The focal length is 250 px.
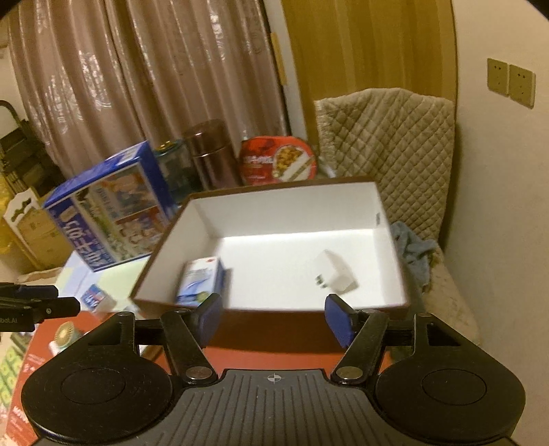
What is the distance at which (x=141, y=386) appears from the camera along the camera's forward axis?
48 millimetres

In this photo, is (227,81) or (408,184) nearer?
(408,184)

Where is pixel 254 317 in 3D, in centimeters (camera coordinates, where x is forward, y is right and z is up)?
(26.2, -2.0, -8.4)

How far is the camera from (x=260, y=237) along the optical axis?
51.4 cm

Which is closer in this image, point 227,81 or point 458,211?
point 458,211

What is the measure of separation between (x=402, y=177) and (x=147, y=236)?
0.687 metres

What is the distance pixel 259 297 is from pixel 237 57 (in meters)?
1.318

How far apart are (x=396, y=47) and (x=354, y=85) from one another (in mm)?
174

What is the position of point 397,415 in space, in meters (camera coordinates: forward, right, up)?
(0.040, 0.026, -0.038)

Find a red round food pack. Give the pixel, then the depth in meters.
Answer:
[278,161], 0.593 meters

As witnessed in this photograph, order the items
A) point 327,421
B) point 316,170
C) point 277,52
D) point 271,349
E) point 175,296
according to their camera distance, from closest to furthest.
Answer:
point 327,421 < point 271,349 < point 175,296 < point 316,170 < point 277,52

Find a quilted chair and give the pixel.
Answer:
[388, 144]

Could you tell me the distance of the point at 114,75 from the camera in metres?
1.109

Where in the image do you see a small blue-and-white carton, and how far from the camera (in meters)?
[200,281], 0.402 meters

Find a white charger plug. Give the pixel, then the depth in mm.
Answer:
(334,274), 356 mm

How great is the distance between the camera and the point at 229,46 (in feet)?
3.541

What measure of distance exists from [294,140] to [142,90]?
3.948 feet

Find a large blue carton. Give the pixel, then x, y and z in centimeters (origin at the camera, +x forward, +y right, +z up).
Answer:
[109,206], at (44.3, -33.0, 6.4)

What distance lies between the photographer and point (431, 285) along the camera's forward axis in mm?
681

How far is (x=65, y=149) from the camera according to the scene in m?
1.377

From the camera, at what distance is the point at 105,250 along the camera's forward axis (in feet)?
1.676

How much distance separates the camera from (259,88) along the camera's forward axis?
1326 millimetres

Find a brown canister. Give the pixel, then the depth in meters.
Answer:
(212, 154), 0.572 meters
